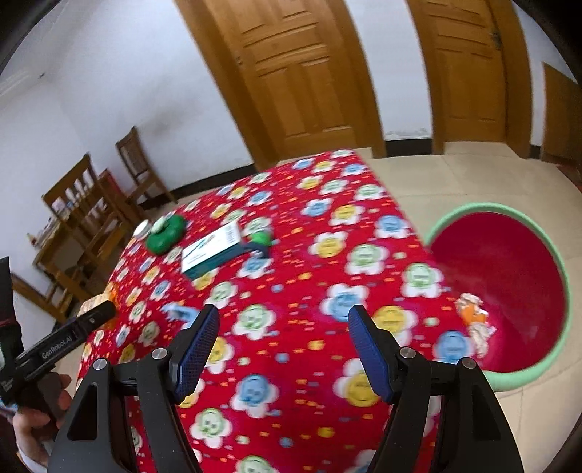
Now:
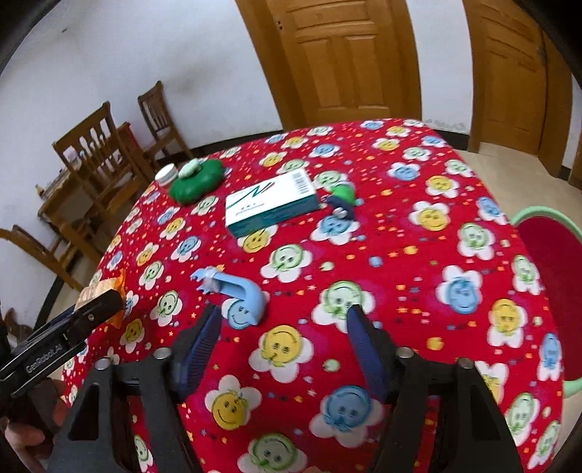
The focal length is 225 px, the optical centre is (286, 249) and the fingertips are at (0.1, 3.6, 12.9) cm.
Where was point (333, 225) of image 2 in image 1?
[253, 263]
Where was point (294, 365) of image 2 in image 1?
[222, 362]
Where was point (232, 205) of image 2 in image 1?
[186, 256]
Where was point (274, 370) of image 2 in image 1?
[210, 366]
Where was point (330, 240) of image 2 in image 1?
[249, 276]
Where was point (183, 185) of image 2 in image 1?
[156, 239]
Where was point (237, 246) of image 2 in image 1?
[192, 286]
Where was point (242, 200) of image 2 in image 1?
[192, 252]
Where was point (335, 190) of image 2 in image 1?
[254, 236]
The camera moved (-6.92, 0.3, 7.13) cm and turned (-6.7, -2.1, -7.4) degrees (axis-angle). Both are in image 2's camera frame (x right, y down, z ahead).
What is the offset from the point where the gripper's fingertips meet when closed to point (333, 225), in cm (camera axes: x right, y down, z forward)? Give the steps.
Match in image 1: (253, 263)
Lens distortion: small
Without the rotation = (253, 263) rotated by (6.7, 2.1, 7.4) degrees = (262, 233)
Shift in x = 262 - 333 = -71 px
Pixels from centre = 262 - 286 = -24 px
Depth = (focal length * move right - pixels from centre * move ahead) / shift = (225 * (-6.92) - (-24) * 7.13) / (-71) = (-1557 - (-171.12)) / (-71) = -1385.88 / (-71) = 19.5 cm
Right of the camera = (x - centre x) * depth / focal length = (333 - 286) * 19.5 / 225 = 4.1 cm
Down from the camera = (y - centre y) * depth / focal length = (225 - 249) * 19.5 / 225 = -2.1 cm
Offset = (right, down, depth) - fingertips = (4.1, -2.1, 19.5) - (0.1, 3.6, 12.9) = (4.0, -5.7, 6.6) cm
Between the fingers? no
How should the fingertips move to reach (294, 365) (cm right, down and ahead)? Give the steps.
Match in image 1: (222, 362)
Lens distortion: too large to triangulate
Depth by eye ≈ 12.6 cm
Right of the camera ≈ 0.5 cm
Down from the camera ≈ 7.2 cm
Offset = (right, down, depth) - fingertips = (0.5, 7.2, 12.6) - (0.1, 3.6, 12.9) = (0.4, 3.6, -0.3) cm
Between the fingers? no
